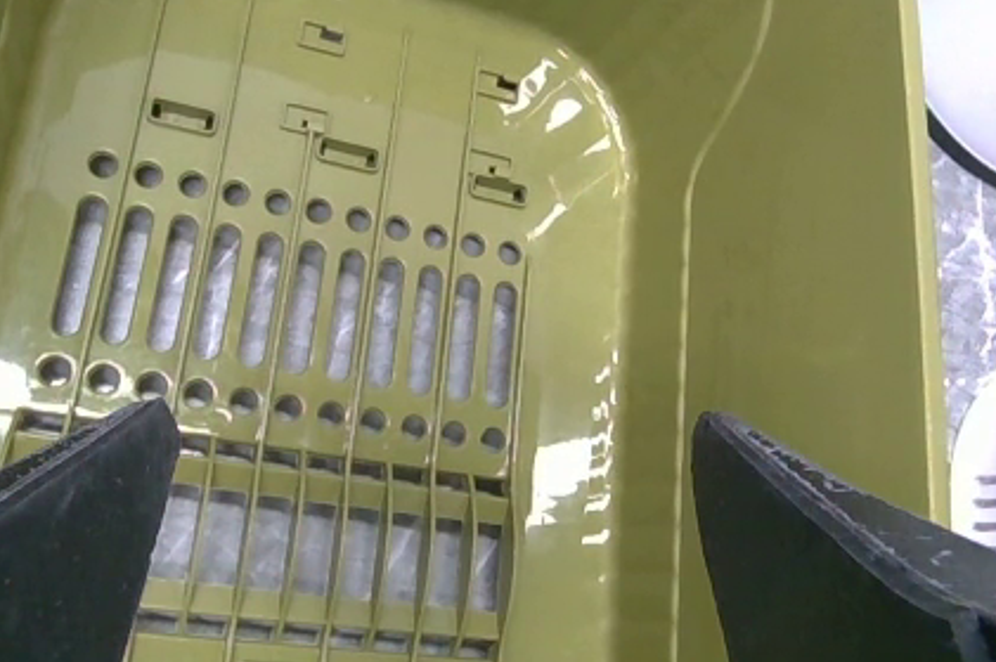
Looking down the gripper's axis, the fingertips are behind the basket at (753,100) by 20 centimetres.
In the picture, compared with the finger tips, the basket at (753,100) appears higher.
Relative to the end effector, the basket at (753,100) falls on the right.
